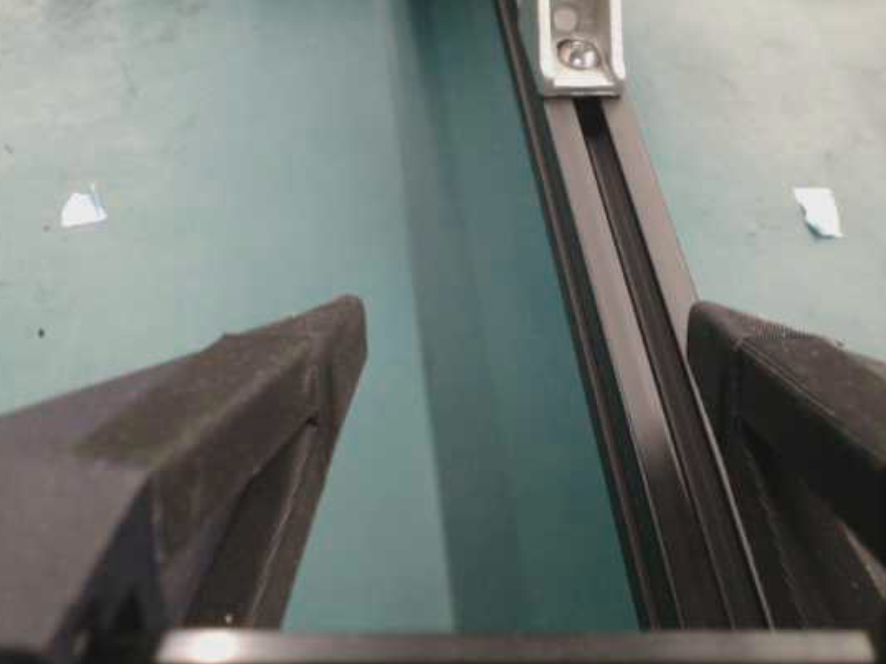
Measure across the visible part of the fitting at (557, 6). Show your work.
Real size: about 2.3 cm
Opposite edges: (521, 8), (620, 5)
Apparent size = sqrt((620 - 521)^2 + (8 - 5)^2) = 99 px
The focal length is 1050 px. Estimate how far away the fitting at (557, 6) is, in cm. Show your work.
Depth = focal length * real size / apparent size = 1050 * 2.3 / 99 = 24.4 cm
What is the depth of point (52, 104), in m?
0.263
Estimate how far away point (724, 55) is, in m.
0.315
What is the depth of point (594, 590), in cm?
19.0
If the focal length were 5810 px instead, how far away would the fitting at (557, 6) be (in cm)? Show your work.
Depth = focal length * real size / apparent size = 5810 * 2.3 / 99 = 135.0 cm
